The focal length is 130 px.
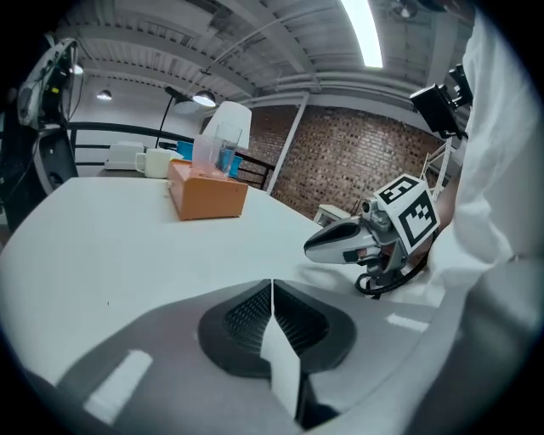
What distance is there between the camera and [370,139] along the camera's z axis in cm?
147.6

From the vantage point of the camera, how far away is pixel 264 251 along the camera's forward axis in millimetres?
229

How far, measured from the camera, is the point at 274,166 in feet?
8.218

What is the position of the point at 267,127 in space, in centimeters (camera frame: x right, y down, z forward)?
(-11.3, -210.4, 265.7)

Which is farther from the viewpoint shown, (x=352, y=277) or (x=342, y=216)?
(x=342, y=216)

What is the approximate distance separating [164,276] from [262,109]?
387.4 centimetres

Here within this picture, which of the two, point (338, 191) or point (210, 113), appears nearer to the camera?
point (338, 191)

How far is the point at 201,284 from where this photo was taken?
0.408ft

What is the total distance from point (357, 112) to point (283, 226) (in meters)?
2.475

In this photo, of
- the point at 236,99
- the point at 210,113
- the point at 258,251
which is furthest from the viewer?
the point at 210,113

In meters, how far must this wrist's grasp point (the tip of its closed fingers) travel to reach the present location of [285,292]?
0.023

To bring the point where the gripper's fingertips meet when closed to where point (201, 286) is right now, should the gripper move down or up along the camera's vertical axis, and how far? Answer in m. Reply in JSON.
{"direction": "down", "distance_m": 0.024}

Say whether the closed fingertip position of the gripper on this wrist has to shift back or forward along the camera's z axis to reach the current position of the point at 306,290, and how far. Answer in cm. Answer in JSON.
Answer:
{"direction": "back", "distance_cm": 2.5}

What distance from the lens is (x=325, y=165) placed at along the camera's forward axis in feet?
6.396

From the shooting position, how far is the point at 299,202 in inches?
89.21

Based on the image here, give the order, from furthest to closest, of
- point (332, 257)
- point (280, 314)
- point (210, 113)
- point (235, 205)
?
point (210, 113) → point (235, 205) → point (332, 257) → point (280, 314)

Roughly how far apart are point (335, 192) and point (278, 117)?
210.9cm

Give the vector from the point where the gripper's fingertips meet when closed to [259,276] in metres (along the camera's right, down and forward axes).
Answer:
(-0.025, 0.031, 0.059)

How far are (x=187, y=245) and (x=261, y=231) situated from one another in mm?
162

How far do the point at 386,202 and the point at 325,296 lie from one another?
156 millimetres

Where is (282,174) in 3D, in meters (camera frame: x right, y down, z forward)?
(0.208, -0.832, 2.468)

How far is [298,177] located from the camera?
225.8cm

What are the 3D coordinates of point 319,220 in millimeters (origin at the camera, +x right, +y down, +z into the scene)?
(501, 43, 1321)

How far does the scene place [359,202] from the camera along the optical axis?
165.2cm

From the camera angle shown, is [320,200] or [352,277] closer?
[352,277]

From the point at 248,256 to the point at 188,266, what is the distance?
0.091m

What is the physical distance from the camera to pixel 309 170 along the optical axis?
83.56 inches
